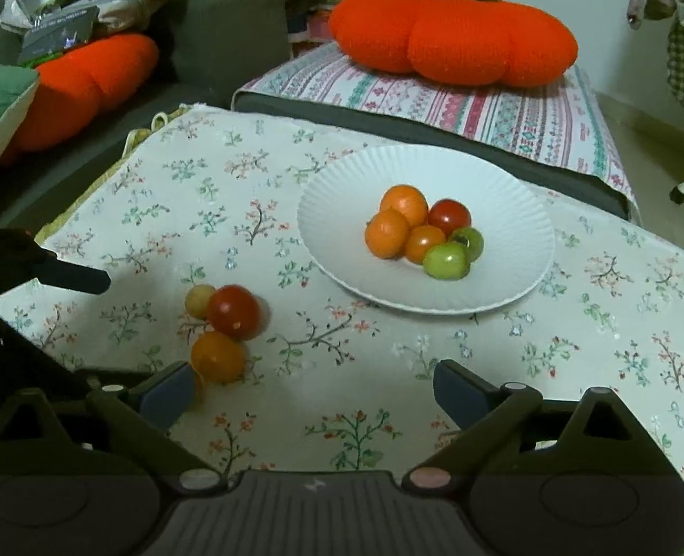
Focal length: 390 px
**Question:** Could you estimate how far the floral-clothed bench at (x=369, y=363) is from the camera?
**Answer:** About 255 mm from the camera.

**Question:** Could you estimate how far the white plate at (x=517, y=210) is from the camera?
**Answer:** About 316 mm from the camera.

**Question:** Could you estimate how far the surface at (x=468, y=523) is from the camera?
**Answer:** About 46 mm from the camera.

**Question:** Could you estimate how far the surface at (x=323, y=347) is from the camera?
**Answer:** About 265 mm from the camera.

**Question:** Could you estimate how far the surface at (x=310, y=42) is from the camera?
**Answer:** About 1636 mm from the camera.

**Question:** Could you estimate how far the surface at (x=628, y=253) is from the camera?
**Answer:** About 326 mm from the camera.

